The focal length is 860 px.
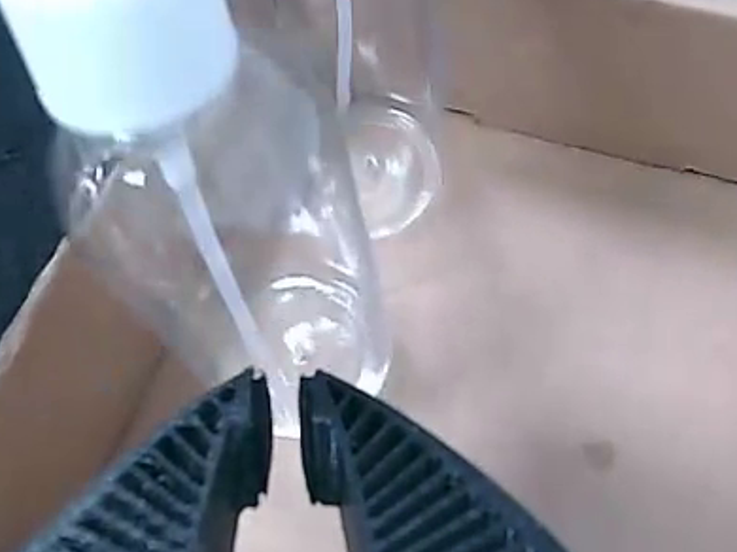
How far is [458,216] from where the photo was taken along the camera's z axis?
0.201 metres

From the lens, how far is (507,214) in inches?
7.86

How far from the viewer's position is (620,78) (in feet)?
0.580

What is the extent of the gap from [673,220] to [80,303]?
0.127 meters

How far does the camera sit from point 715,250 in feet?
0.620

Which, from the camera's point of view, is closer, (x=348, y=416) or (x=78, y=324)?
(x=348, y=416)

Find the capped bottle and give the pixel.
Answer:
[229, 203]

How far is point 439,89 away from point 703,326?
0.262ft

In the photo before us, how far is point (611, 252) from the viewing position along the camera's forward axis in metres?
0.192

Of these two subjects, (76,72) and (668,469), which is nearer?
(76,72)

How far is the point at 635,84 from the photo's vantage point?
6.96 inches

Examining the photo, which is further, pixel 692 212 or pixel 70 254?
pixel 692 212

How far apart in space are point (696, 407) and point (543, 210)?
0.054m

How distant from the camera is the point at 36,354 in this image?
14.7 centimetres

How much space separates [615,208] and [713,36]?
0.048 metres

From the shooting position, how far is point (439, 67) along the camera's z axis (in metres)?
0.197

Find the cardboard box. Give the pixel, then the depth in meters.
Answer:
[645,14], 0.159 meters

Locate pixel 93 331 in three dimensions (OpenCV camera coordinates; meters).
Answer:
(-0.051, 0.010, 0.159)

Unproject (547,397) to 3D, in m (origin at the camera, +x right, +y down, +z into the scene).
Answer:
(0.038, 0.026, 0.181)
